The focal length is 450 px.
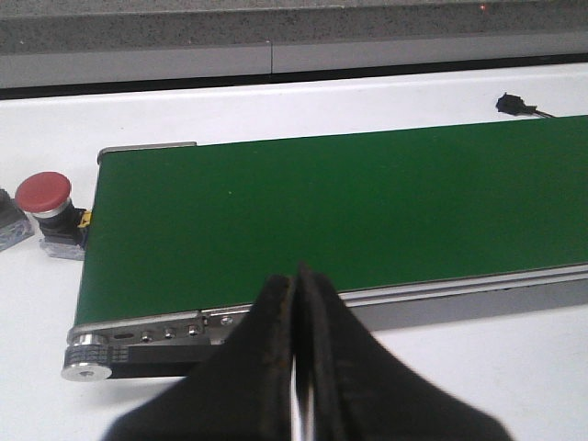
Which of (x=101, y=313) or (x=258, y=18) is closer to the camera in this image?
(x=101, y=313)

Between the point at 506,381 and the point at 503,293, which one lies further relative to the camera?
the point at 503,293

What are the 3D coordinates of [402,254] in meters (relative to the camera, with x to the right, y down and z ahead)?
(0.077, 0.038, 0.320)

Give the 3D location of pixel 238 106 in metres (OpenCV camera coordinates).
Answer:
(-0.065, -0.108, 0.519)

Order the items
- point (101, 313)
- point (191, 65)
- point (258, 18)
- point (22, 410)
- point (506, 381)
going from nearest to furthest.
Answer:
1. point (101, 313)
2. point (22, 410)
3. point (506, 381)
4. point (258, 18)
5. point (191, 65)

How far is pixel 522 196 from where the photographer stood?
357mm

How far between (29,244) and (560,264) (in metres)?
0.420

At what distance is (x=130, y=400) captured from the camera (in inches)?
12.48

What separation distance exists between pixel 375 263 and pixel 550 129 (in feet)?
0.735

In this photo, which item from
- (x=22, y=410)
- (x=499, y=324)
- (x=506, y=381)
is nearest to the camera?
(x=22, y=410)

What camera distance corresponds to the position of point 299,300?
11.5 centimetres

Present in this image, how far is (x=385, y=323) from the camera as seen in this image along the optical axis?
0.357 m

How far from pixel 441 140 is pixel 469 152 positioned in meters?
0.026

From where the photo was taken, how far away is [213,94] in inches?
20.86

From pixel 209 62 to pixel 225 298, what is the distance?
32.0 centimetres

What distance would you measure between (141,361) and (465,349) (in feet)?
0.773

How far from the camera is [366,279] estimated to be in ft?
1.003

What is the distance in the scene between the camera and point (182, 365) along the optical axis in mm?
293

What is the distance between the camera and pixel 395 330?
35.7 cm

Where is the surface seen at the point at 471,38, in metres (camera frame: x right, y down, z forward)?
(0.212, -0.194, 0.544)

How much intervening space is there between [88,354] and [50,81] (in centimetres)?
36.4

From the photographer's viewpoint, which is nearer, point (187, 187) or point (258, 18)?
point (187, 187)

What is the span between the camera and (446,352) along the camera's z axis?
34.6 cm
